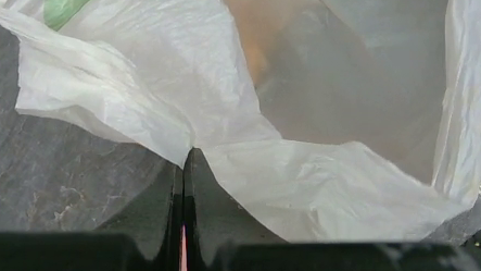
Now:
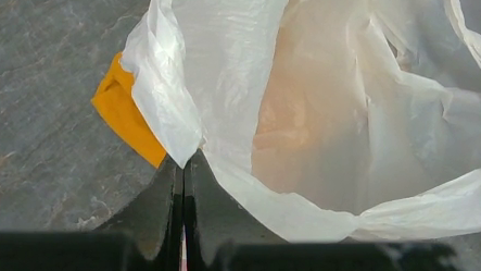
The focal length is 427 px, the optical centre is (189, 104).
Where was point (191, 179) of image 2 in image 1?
on the gripper
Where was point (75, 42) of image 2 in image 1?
out of view
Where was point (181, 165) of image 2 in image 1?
on the gripper
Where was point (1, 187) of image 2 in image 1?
out of view
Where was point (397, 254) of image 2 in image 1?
on the gripper
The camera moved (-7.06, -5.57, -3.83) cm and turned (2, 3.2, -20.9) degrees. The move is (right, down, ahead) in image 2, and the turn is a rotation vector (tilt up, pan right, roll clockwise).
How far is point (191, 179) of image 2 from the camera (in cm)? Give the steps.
In image 1: it moves with the camera, so can't triangulate
Estimated depth ≈ 11.6 cm
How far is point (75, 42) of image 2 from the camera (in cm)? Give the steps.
In image 1: out of view, so can't triangulate
Estimated depth ≈ 50.9 cm
